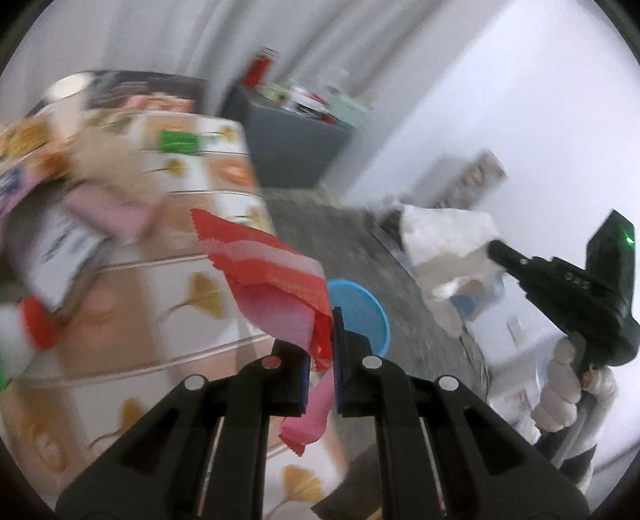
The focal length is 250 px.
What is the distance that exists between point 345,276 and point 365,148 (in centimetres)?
68.6

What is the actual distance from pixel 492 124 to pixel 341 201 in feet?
3.740

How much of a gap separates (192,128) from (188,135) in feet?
0.158

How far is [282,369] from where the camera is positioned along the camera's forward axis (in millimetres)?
79

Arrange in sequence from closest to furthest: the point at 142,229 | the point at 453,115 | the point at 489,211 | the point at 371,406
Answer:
the point at 371,406 < the point at 142,229 < the point at 453,115 < the point at 489,211

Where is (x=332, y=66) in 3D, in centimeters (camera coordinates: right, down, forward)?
(6.2, -99.3, 99.0)

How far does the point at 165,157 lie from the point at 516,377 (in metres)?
1.851

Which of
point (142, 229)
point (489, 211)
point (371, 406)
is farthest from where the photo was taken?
point (489, 211)

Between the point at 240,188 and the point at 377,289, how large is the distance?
0.939 m

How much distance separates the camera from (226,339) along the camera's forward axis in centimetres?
19.7

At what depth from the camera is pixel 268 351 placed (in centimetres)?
21.1

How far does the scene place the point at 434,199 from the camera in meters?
1.398

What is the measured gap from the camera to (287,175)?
1.143m

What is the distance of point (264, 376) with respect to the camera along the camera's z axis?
0.239ft

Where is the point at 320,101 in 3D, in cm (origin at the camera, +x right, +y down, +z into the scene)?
(-0.2, -73.7, 98.3)

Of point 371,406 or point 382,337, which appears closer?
point 371,406

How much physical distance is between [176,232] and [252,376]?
0.215m

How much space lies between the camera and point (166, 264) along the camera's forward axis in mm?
204

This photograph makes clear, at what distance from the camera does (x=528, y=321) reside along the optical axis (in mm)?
1107

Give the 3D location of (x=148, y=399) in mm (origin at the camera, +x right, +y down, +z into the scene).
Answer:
(-128, 104, 129)

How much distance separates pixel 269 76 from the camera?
37.06 inches

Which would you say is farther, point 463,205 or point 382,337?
point 463,205

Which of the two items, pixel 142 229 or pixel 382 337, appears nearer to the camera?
pixel 142 229
